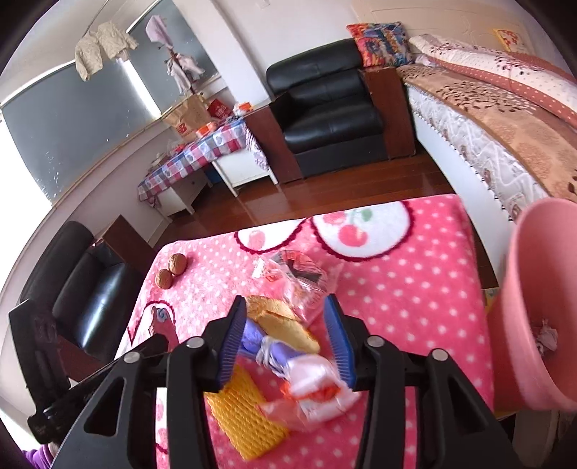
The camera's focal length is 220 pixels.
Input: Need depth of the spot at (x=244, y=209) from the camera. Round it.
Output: approx. 5 feet
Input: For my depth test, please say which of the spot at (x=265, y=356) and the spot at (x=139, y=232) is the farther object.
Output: the spot at (x=139, y=232)
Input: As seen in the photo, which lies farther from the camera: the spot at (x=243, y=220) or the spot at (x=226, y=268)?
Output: the spot at (x=243, y=220)
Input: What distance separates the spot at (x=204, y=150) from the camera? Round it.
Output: approx. 4 feet
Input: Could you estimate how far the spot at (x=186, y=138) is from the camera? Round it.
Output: approx. 5 feet
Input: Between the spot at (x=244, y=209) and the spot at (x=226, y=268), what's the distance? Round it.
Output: approx. 4 feet
